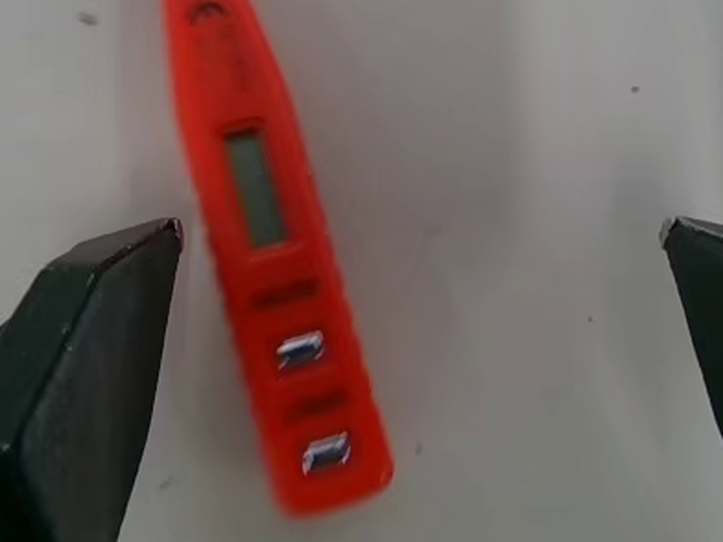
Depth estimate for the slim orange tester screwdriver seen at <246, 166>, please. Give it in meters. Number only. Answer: 0.106
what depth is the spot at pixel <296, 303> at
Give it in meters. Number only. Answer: 0.107
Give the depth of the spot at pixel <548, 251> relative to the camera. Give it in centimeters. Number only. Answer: 12.4
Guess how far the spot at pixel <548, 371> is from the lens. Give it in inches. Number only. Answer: 4.8
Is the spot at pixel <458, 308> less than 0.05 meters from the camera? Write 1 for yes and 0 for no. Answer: 0
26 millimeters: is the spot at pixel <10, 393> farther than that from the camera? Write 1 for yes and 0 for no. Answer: 1
